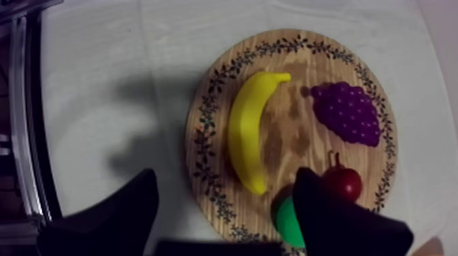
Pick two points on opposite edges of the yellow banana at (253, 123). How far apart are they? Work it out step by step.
True size ≈ 12.4 cm
Edges: (241, 181), (265, 71)
Size in the image = √((265 − 241)² + (181 − 71)²) = 113 px
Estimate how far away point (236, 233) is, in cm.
28.6
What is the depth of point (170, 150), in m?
0.28
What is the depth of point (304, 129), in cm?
32.4
